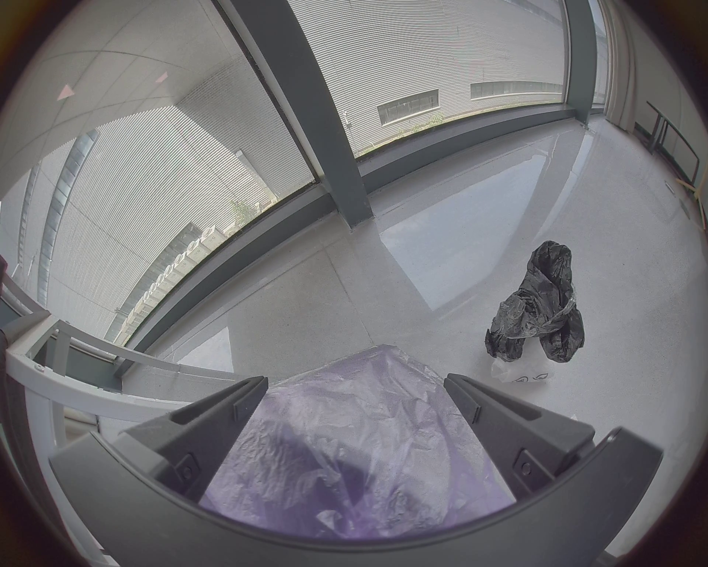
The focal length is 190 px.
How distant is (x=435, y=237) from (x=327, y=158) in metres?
0.255

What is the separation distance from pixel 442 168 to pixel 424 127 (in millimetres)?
145

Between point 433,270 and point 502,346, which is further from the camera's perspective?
point 433,270

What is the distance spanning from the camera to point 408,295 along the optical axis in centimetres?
33.3

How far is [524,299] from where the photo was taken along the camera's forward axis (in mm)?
168

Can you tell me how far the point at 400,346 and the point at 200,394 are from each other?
49.4 cm

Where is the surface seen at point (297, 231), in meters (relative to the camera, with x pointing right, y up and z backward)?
(-0.144, 0.134, -0.479)

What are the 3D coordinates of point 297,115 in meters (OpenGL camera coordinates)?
(-0.083, 0.252, -0.225)

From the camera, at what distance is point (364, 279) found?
373mm

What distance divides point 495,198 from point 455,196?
9.9 cm

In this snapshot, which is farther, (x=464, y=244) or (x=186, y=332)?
(x=186, y=332)

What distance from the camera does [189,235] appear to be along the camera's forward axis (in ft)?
1.374

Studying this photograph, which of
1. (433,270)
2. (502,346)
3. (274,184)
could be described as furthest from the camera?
(274,184)

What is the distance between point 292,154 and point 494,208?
48.4 centimetres

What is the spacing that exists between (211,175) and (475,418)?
56.4 cm

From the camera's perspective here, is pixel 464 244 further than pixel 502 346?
Yes

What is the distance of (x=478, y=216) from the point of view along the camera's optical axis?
35.4 cm

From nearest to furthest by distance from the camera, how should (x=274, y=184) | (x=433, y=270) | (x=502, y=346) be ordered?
(x=502, y=346)
(x=433, y=270)
(x=274, y=184)

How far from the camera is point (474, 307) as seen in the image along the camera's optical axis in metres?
0.287

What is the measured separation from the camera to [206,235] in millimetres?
445

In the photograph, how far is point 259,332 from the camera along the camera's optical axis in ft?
1.280

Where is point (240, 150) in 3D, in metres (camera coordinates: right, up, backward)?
(-0.250, 0.296, -0.335)

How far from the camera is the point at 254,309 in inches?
16.64
